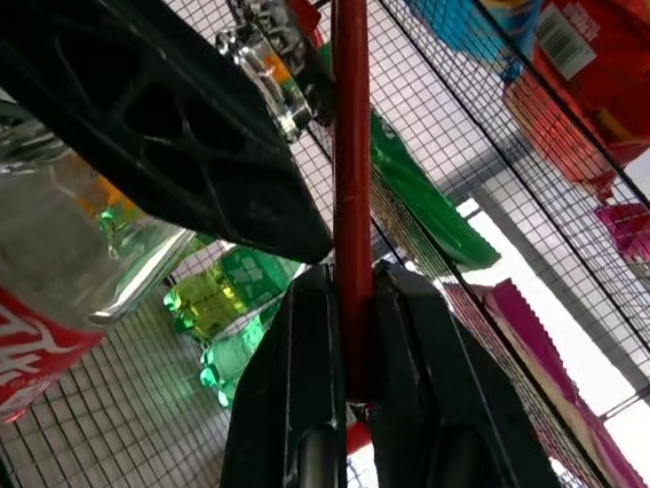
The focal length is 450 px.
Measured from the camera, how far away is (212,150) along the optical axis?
6.7 cm

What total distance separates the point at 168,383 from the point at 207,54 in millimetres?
311

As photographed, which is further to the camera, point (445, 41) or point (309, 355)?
point (445, 41)

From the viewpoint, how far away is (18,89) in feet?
0.199

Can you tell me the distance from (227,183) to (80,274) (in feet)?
0.151

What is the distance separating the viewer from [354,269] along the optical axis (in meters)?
0.082

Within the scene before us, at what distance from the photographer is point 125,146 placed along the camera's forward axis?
6.4 cm

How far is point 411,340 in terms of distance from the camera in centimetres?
7.2

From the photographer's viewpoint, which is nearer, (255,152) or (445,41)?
(255,152)

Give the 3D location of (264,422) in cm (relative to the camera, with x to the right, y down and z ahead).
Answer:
(-0.8, 2.4, 6.1)

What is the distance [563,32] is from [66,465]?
1.202 feet

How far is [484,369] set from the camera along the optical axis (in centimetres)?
6.8

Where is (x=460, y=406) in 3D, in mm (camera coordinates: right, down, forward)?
(18, 22, 62)

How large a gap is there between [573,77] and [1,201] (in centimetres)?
31.8

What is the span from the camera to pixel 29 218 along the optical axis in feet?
0.285

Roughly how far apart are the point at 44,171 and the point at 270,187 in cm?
5.3

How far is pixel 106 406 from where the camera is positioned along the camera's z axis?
9.94 inches

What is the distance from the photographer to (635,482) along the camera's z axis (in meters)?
0.210

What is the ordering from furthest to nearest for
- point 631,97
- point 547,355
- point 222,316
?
1. point 222,316
2. point 631,97
3. point 547,355

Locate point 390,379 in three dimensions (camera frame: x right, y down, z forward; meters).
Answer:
(0.010, 0.020, 0.067)

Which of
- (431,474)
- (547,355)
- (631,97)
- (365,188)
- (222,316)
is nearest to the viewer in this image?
(431,474)

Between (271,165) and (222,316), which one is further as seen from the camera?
(222,316)

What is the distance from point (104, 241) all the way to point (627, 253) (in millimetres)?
380
